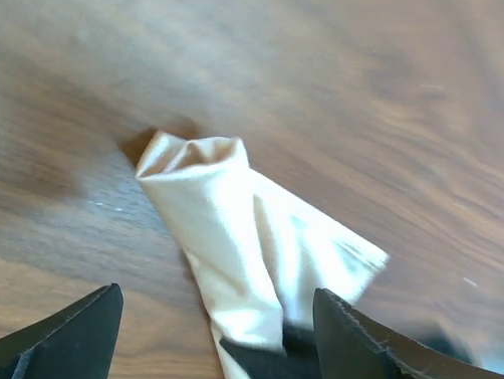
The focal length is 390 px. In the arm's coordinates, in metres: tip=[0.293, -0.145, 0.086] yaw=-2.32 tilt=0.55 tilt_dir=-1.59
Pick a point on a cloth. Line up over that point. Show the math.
Cloth: pixel (194, 191)
Where the gripper would land: (172, 232)
Error right in the image ≈ 0.006 m
Error up in the image ≈ 0.027 m
Image right, in the arm's axes = (cos(yaw), sin(yaw)) = (cos(-2.32), sin(-2.32)) = (-0.681, -0.732)
Image up, in the arm's axes = (-sin(yaw), cos(yaw)) = (0.732, -0.681)
Move = error right * image right + error up * image up = 0.006 * (-0.681, -0.732) + 0.027 * (0.732, -0.681) = (0.016, -0.023) m
New position = tip + move = (0.293, -0.145) + (0.016, -0.023) = (0.309, -0.168) m
Length of the move = sqrt(0.016^2 + (-0.023)^2) = 0.028 m
Lined up before the move (within 0.02 m)? 0.028 >= 0.02, so no
